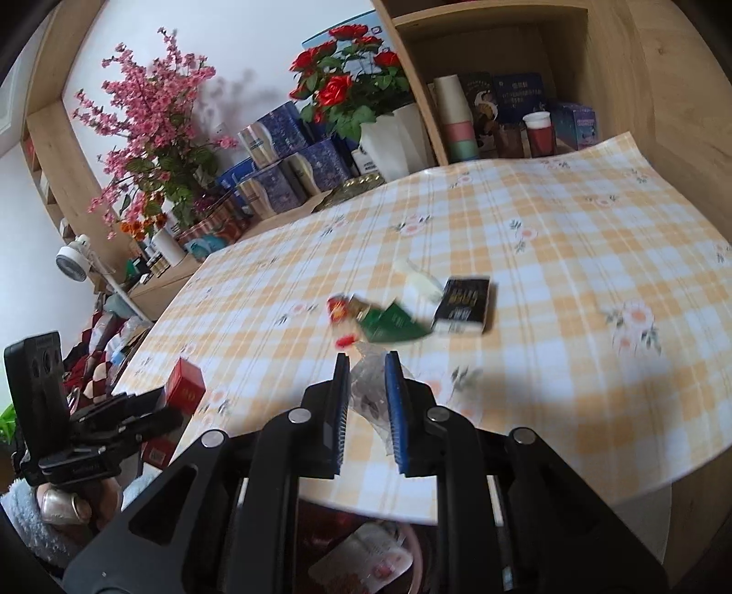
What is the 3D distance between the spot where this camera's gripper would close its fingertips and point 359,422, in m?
0.123

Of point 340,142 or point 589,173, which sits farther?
point 340,142

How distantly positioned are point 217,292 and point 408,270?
435 mm

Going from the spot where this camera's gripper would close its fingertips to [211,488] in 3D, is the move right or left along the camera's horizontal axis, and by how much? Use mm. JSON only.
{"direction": "left", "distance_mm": 36}

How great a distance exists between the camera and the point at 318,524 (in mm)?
362

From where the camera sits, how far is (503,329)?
236 millimetres

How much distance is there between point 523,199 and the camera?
368mm

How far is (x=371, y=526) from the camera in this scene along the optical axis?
0.331 m

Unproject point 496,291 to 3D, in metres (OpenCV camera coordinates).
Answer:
(0.135, -0.001, 0.272)

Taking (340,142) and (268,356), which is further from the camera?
(340,142)

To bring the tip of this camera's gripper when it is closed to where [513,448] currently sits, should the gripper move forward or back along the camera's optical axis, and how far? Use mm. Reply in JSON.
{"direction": "back", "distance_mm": 70}

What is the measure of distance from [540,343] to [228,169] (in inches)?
50.92

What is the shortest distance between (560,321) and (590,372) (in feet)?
0.196

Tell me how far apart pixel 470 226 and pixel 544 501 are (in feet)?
1.239

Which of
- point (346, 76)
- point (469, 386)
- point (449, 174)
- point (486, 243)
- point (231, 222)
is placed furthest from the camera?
point (231, 222)

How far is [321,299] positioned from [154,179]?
1010 millimetres

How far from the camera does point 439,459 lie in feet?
0.201

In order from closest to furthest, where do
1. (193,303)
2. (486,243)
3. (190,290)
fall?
1. (486,243)
2. (193,303)
3. (190,290)

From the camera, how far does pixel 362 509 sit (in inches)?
6.47

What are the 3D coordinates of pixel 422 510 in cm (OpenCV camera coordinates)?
(3.8, 15.1, 15.0)

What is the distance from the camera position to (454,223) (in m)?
0.396

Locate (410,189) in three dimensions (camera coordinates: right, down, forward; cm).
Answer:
(8.8, -21.1, 54.3)

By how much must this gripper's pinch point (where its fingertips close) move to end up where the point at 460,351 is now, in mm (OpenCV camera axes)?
(83, 16, 110)

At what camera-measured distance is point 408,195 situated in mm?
531

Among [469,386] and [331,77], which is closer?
[469,386]

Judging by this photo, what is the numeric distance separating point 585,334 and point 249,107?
1181 mm

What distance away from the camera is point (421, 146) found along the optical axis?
1.843 ft
